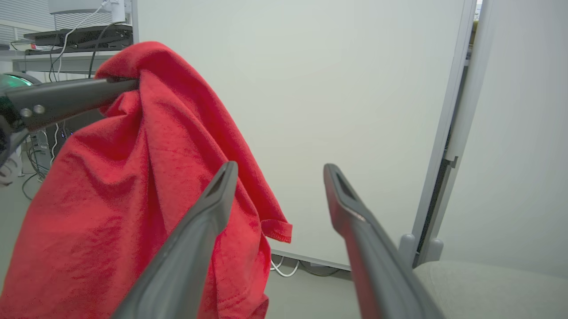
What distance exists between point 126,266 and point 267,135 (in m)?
0.594

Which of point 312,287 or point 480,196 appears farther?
point 312,287

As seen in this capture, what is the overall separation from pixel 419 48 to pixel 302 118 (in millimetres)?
350

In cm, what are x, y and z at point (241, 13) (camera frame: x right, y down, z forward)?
(-11.6, -42.2, 62.2)

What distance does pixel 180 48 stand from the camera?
0.696 m

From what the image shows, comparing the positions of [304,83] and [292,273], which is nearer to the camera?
[304,83]

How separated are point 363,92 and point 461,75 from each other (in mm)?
241

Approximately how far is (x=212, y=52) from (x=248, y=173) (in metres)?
0.642

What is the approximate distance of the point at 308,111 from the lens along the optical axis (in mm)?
649

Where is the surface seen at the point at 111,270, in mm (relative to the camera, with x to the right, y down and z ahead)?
(-100, 66, 124)

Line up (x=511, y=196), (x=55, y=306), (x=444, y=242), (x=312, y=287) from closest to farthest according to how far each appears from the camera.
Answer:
(x=55, y=306), (x=511, y=196), (x=444, y=242), (x=312, y=287)

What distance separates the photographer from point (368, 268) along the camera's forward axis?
0.194 ft

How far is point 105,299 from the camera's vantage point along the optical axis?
0.122 m

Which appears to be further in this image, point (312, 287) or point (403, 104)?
point (312, 287)

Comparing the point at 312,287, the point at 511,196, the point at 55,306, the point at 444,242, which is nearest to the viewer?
the point at 55,306

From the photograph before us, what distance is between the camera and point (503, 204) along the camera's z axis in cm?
57.6

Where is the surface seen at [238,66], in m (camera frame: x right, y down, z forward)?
(-0.133, -0.283, 0.666)

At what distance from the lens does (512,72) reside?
0.494 m

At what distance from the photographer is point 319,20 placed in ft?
1.890

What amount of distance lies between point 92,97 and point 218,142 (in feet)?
0.257

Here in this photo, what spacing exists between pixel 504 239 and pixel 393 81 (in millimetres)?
568

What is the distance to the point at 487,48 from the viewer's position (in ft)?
1.632

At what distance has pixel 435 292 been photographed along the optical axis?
0.350 meters
